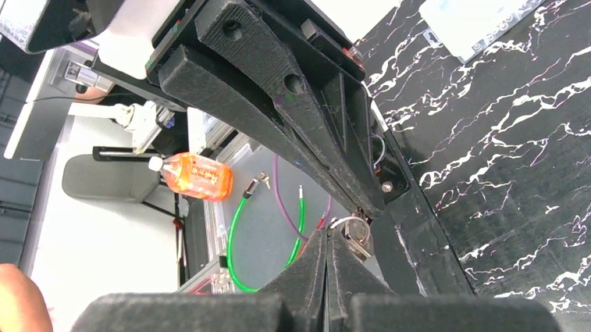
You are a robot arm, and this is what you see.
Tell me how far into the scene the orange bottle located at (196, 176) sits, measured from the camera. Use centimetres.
About 82.9cm

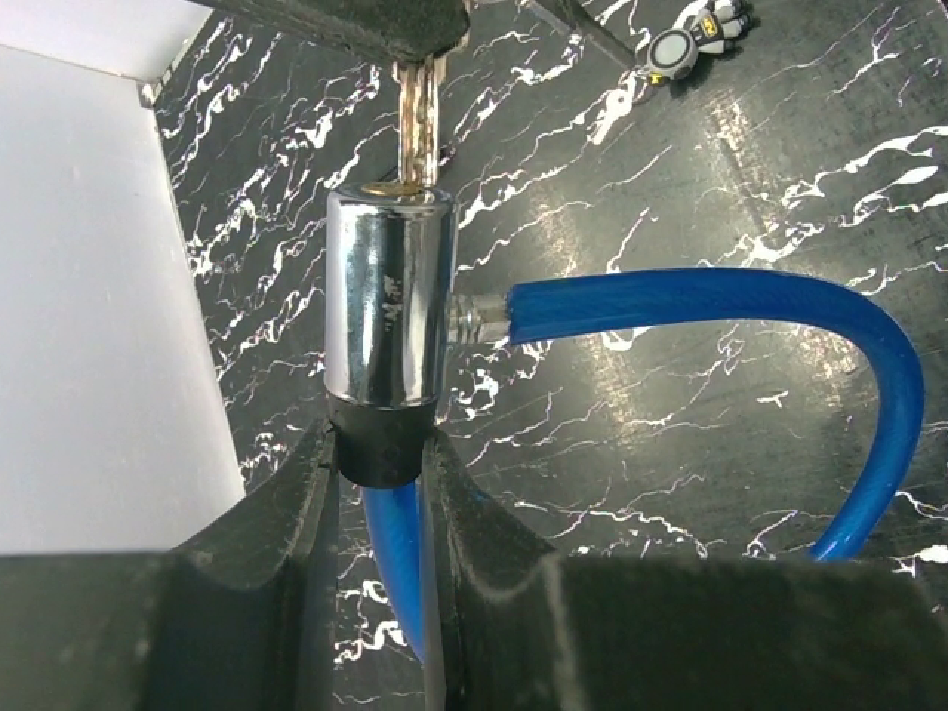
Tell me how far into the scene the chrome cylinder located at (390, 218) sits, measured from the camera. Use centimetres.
About 10.7cm

